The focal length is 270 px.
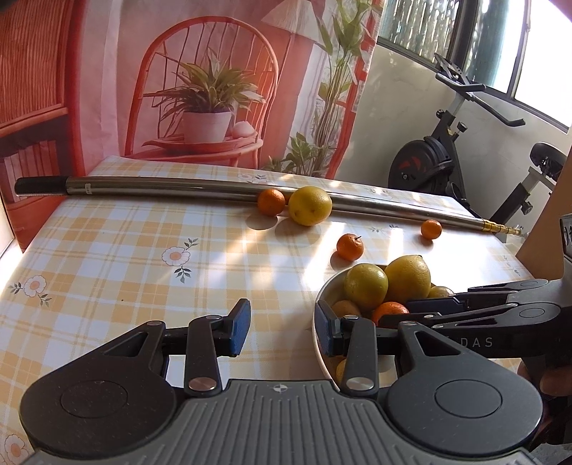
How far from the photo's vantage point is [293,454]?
39mm

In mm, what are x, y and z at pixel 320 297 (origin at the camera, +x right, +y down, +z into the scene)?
(35, 48, 230)

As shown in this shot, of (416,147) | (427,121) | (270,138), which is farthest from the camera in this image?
(427,121)

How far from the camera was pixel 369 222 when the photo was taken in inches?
16.66

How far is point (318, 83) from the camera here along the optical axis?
0.780 m

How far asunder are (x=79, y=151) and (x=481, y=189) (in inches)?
65.29

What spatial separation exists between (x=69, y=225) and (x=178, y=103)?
39.1 centimetres

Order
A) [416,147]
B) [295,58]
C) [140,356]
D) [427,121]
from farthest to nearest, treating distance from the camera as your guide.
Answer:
[427,121] > [416,147] > [295,58] > [140,356]

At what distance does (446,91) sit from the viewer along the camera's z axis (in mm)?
1269

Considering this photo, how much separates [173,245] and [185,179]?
0.388 ft

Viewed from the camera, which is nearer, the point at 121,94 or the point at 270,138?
the point at 121,94

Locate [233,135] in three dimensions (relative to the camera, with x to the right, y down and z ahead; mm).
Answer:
(-128, -292, 684)

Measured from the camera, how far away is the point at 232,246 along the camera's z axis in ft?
1.001

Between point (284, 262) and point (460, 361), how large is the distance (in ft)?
0.814

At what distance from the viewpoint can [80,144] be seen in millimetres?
402

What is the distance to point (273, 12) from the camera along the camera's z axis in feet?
1.644

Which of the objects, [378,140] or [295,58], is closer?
[295,58]

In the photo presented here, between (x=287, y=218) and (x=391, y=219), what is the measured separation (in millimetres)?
201

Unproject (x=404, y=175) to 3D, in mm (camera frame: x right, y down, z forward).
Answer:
(699, -382, 1375)

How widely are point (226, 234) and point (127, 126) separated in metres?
0.390

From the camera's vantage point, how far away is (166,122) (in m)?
0.532

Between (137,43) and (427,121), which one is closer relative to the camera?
(137,43)

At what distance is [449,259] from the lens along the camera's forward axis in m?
0.385
